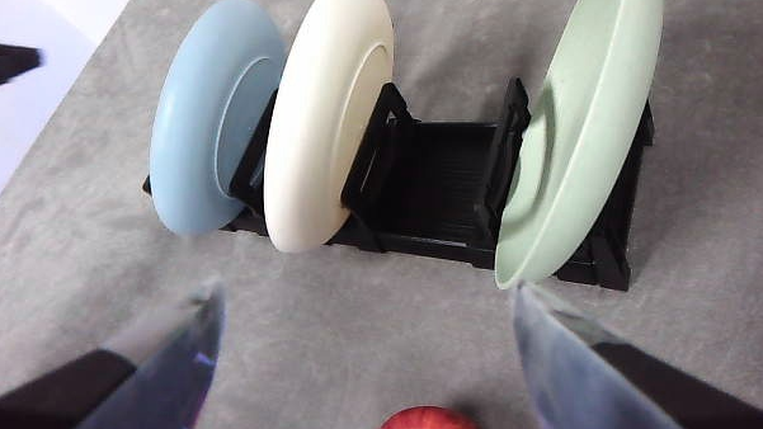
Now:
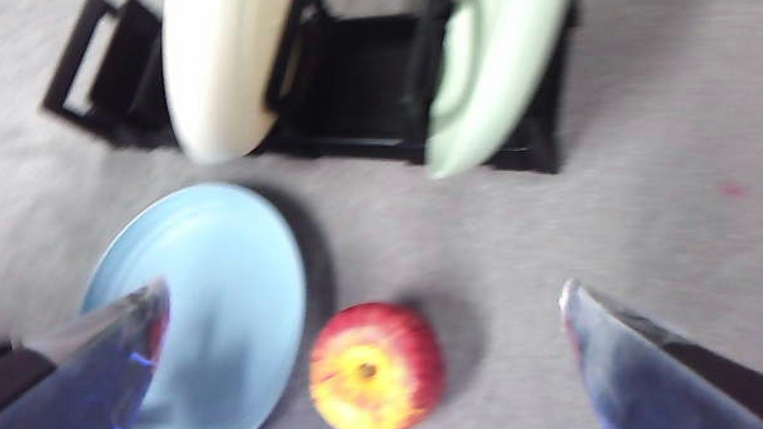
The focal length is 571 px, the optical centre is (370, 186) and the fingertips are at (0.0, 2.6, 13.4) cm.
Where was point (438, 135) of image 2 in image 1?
[507, 240]
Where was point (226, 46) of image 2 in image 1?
[317, 150]
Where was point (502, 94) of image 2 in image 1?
[571, 205]
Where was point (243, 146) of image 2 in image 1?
[320, 236]
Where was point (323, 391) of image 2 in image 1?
out of view
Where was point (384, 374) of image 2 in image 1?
out of view
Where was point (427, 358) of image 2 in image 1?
out of view
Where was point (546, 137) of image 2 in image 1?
[615, 252]
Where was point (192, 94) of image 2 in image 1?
[281, 186]
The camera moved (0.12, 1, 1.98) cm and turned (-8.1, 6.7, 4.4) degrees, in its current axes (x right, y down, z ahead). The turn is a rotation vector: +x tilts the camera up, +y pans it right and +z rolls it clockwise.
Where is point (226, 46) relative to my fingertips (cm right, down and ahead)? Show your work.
Match in image 1: (317, 150)
Lens distortion: small
With the camera's turn undone = (317, 150) rotated by (8.1, -6.7, -4.4) degrees = (241, 73)
Shift in y = 73 - 46 = 27 px
Pixels from centre = 73 - 186 = -113 px
Depth = (focal length · move down - pixels from centre · move ahead) / shift = (571 · 1 - (-113) · 1.98) / 27 = (571 - (-223.74)) / 27 = 794.74 / 27 = 29.4 cm
Right of the camera = (x - centre x) · depth / focal length = (226 - 370) · 29.4 / 571 = -7.4 cm
Down from the camera = (y - centre y) · depth / focal length = (46 - 186) · 29.4 / 571 = -7.2 cm
From the fingertips = (right, down, depth) - fingertips = (-7.4, -7.2, 29.4) - (0.0, 2.6, 13.4) = (-7.4, -9.8, 16.0) cm
Would closing now pinch that exact spot? no
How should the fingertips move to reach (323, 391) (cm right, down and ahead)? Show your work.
Match in image 1: out of view, so can't triangulate
Depth by eye ≈ 31.9 cm
Right of the camera = (x - centre x) · depth / focal length = (323 - 370) · 31.9 / 571 = -2.6 cm
Down from the camera = (y - centre y) · depth / focal length = (391 - 186) · 31.9 / 571 = 11.5 cm
From the fingertips = (right, down, depth) - fingertips = (-2.6, 11.5, 31.9) - (0.0, 2.6, 13.4) = (-2.6, 8.9, 18.5) cm
Would closing now pinch that exact spot? no
